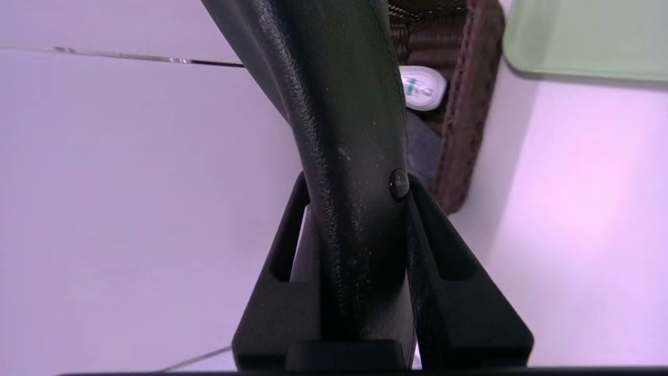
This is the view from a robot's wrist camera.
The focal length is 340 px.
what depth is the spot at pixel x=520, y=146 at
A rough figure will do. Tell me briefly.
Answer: The camera is 0.36 m from the spot at pixel x=520, y=146.
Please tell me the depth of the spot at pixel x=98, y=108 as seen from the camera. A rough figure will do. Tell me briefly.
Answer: The spot at pixel x=98, y=108 sits about 0.32 m away.
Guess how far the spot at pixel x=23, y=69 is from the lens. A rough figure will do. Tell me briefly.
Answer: Looks like 0.29 m.
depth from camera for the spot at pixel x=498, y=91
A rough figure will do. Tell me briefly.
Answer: 0.37 m or so.
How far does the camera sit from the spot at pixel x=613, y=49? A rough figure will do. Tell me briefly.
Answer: I'd say 0.28 m.
